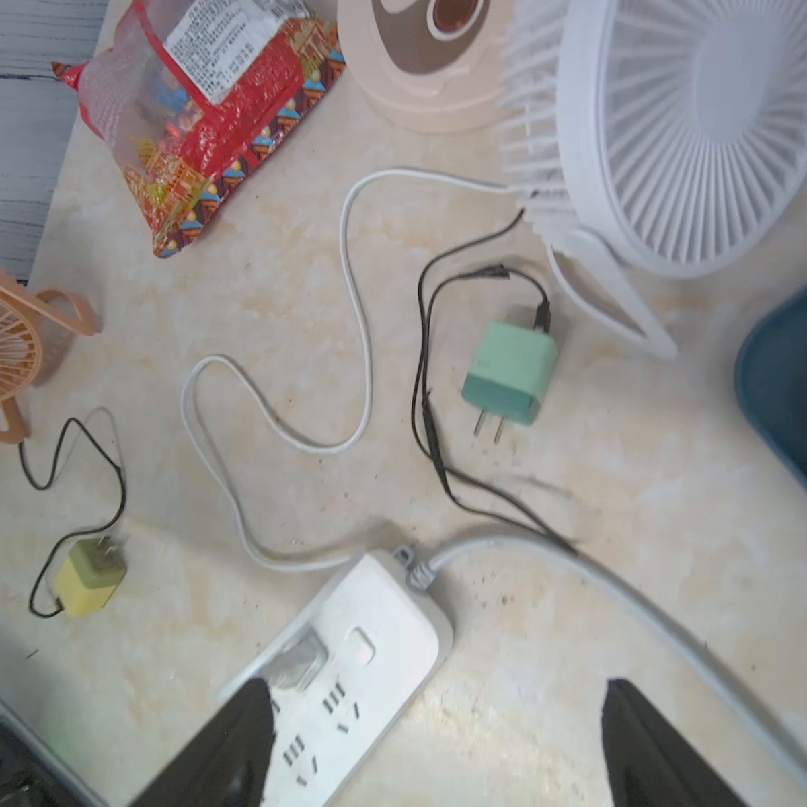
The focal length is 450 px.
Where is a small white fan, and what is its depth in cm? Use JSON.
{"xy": [695, 126], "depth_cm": 17.1}
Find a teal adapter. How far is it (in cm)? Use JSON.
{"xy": [509, 373], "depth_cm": 24.7}
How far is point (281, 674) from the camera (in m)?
0.255
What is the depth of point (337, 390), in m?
0.317
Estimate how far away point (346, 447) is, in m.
0.307
